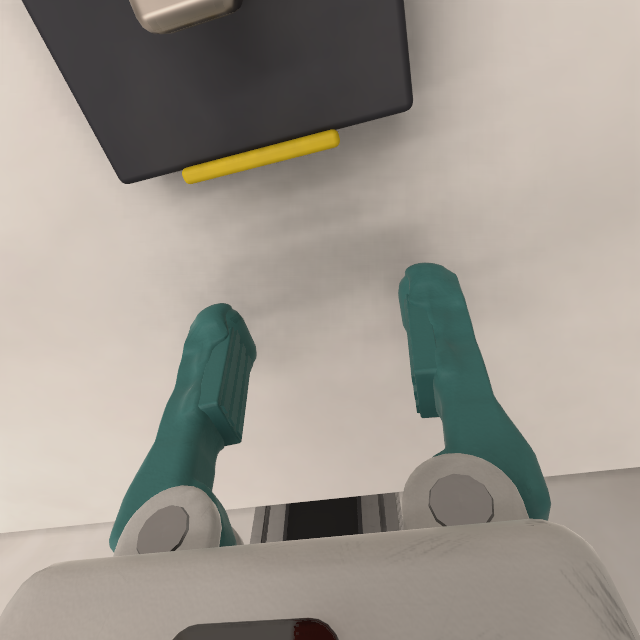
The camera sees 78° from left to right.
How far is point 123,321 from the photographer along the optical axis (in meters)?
0.153

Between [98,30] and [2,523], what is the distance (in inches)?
12.02

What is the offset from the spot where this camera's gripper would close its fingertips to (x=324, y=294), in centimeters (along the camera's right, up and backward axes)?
(0.1, 0.8, -2.0)

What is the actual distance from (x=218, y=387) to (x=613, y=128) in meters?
0.126

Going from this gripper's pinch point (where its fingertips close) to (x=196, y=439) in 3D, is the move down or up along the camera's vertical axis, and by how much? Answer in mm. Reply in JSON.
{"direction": "down", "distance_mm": 28}

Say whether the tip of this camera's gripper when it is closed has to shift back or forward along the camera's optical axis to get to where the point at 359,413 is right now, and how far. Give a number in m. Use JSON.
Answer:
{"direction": "forward", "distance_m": 0.059}

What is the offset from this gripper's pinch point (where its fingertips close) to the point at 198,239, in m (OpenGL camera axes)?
(-0.041, 0.025, -0.008)

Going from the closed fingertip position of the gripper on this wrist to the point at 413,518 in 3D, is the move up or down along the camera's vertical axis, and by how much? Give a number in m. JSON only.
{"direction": "down", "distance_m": 0.031}

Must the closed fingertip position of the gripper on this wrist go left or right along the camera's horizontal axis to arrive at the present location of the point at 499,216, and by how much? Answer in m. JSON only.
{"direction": "right", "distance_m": 0.055}

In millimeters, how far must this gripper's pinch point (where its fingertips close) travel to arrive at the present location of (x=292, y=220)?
32

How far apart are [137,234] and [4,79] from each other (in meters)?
0.050

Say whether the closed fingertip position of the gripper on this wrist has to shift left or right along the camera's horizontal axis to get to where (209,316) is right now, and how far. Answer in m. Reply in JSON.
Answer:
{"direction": "left", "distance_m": 0.033}

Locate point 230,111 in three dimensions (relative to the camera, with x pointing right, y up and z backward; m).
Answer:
(-0.021, 0.048, -0.092)

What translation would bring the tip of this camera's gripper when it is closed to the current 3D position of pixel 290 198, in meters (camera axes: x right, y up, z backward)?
(-0.010, 0.036, 0.001)

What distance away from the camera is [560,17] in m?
0.094

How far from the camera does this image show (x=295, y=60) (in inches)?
3.36

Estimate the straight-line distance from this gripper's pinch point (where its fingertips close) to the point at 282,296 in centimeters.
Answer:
2.7

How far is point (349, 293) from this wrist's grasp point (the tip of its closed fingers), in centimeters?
2.3

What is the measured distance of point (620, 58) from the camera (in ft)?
0.323

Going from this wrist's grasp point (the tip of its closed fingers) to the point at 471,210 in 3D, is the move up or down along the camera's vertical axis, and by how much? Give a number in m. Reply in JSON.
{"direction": "up", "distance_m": 0.033}
